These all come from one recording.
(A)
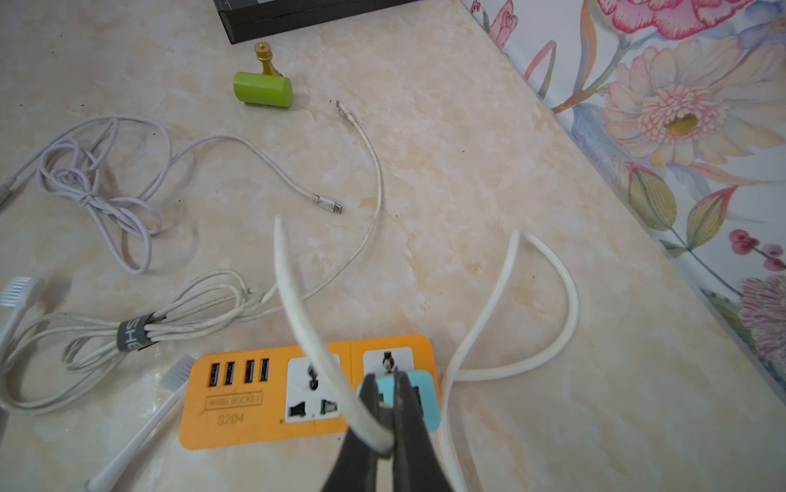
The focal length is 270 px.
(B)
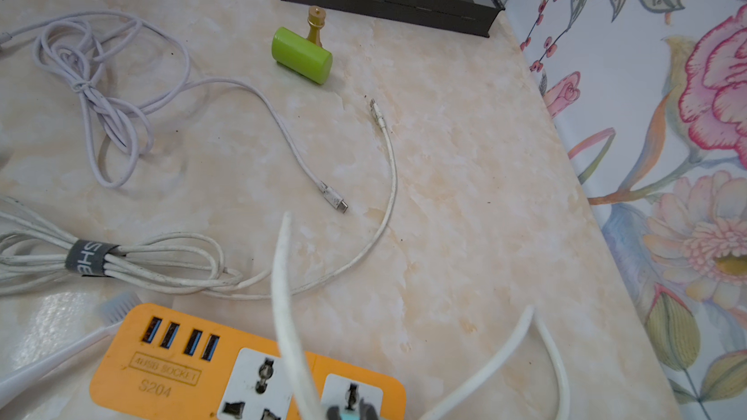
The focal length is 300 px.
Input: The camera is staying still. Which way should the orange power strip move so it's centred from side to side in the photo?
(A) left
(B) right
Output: (B)
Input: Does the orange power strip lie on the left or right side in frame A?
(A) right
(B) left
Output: (B)
